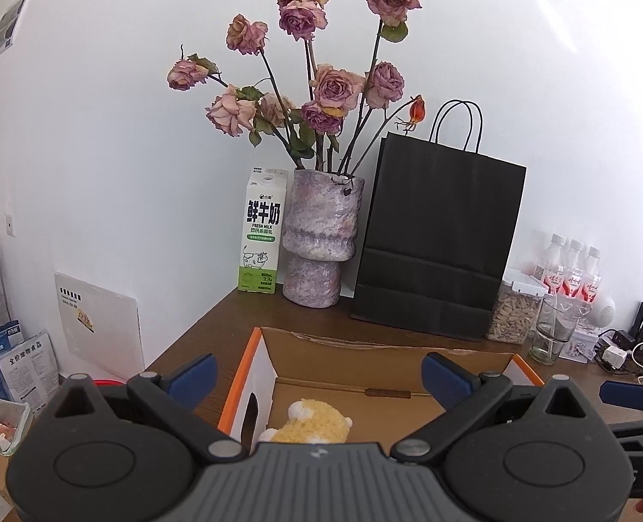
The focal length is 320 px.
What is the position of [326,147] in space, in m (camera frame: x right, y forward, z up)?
(0.009, 0.500, 0.184)

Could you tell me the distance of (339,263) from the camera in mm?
595

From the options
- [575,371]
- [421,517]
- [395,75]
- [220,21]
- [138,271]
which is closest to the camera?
[421,517]

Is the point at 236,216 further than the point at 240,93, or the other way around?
the point at 236,216

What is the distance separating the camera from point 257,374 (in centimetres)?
30.0

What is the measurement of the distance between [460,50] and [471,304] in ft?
1.697

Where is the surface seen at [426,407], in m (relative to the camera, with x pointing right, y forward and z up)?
(0.129, 0.349, -0.178)

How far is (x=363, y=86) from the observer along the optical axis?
1.366ft

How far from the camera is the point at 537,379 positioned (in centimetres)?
29.9

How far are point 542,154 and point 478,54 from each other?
0.825ft

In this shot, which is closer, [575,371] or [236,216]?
[575,371]

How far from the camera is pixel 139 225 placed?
29.04 inches

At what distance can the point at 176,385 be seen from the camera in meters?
0.098

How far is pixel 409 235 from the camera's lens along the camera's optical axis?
0.532 m

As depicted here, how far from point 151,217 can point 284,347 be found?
22.72 inches

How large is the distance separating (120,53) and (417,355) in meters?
1.006

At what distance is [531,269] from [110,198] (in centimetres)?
107.0

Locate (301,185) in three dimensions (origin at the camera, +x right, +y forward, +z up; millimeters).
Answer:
(-34, 536, 129)

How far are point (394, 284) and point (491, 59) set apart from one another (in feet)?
1.728

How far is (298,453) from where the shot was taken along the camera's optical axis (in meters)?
0.056

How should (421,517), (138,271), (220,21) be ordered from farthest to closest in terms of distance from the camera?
(138,271) > (220,21) > (421,517)

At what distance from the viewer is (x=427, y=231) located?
1.724ft

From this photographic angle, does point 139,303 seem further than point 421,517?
Yes
